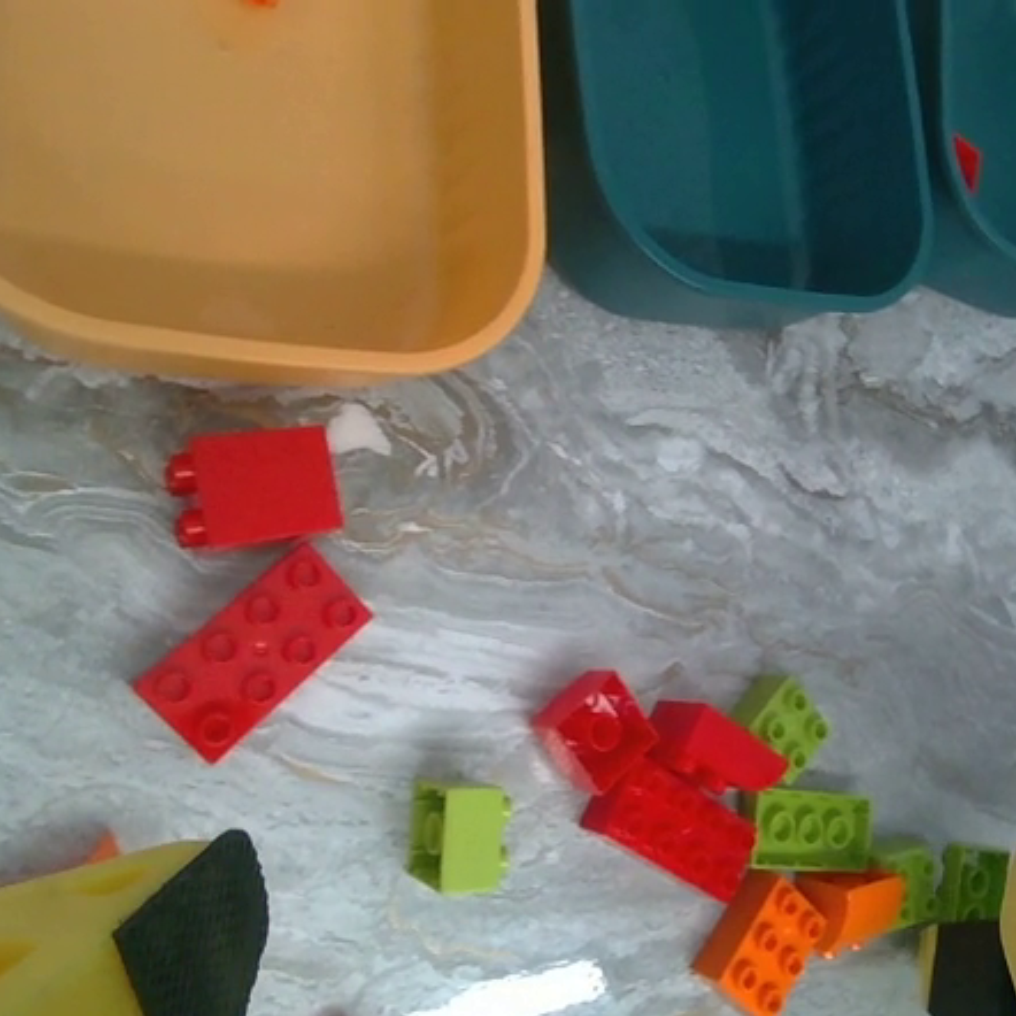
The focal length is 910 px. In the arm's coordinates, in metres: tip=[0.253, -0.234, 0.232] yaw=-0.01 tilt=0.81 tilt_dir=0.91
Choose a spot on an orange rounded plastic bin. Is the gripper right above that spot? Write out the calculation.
Orange rounded plastic bin: pixel (210, 233)
Spot straight below the gripper: (245, 770)
Gap right in the image ≈ -0.023 m
Gap up in the image ≈ 0.167 m
Image right, in the arm's axes = (cos(yaw), sin(yaw)) = (cos(-0.01), sin(-0.01)) = (1.000, -0.010)
Image up, in the arm's axes = (-sin(yaw), cos(yaw)) = (0.010, 1.000)
Move = gap right × image right + gap up × image up = -0.023 × (1.000, -0.010) + 0.167 × (0.010, 1.000) = (-0.021, 0.167) m
Target = tip + move = (0.253, -0.234) + (-0.021, 0.167) = (0.232, -0.067) m
Distance to move = √((-0.021)² + 0.167²) = 0.168 m
Lined up (within 0.02 m)? 0.168 ≥ 0.02, so no
